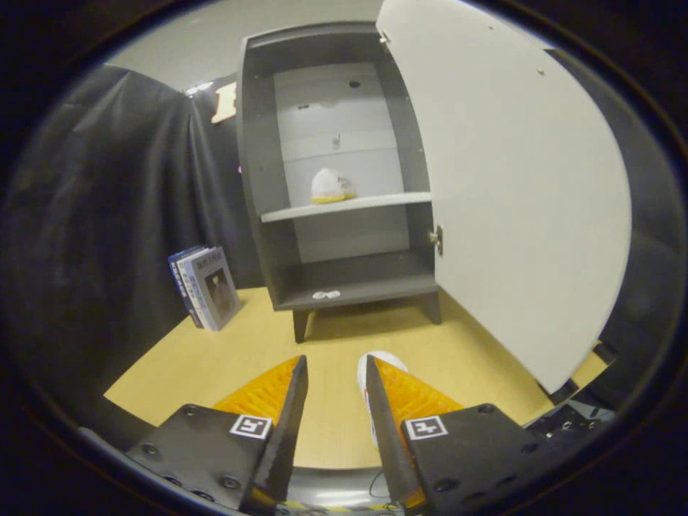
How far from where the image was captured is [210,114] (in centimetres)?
75.9

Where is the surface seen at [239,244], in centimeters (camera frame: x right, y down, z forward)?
(-43.5, -6.7, 91.3)

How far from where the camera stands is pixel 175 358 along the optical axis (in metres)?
0.471

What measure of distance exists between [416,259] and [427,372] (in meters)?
0.340

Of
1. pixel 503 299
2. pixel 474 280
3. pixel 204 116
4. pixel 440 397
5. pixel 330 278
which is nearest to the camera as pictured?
pixel 440 397

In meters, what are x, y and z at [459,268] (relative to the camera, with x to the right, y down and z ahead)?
(0.194, 0.019, 0.363)

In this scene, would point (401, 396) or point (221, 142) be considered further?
point (221, 142)

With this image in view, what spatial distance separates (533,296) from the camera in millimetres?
192

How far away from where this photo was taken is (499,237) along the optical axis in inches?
9.77

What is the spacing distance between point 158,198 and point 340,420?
985mm

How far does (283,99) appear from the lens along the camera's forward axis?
583 mm

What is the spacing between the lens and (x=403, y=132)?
1.732ft

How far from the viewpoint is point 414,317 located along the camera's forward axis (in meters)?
0.542

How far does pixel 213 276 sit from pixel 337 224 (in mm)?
411

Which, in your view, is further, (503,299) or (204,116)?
(204,116)

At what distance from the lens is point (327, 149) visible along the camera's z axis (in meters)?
0.637

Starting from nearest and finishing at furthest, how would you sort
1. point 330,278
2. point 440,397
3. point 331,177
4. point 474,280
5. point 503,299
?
1. point 440,397
2. point 503,299
3. point 474,280
4. point 331,177
5. point 330,278

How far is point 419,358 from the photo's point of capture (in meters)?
0.402

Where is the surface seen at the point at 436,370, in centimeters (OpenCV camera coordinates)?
(17.0, 23.5, 36.2)

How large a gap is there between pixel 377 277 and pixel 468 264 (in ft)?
0.769

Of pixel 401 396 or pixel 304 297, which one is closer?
pixel 401 396

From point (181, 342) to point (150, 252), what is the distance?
0.383 m

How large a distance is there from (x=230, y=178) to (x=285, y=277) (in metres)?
0.634
